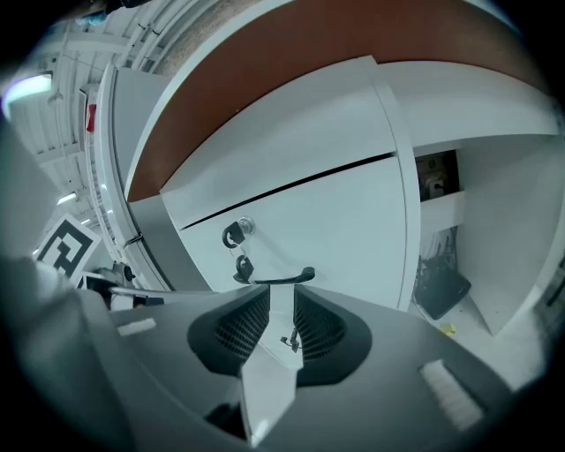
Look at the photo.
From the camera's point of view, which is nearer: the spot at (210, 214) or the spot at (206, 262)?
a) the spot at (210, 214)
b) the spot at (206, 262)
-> a)
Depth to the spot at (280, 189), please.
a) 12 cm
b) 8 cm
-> a)
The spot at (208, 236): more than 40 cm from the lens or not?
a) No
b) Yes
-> a)
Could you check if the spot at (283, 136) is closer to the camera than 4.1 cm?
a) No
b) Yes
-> a)
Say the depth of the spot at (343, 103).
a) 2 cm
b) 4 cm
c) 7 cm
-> c)
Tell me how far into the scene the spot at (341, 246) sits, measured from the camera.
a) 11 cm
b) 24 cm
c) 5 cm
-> a)
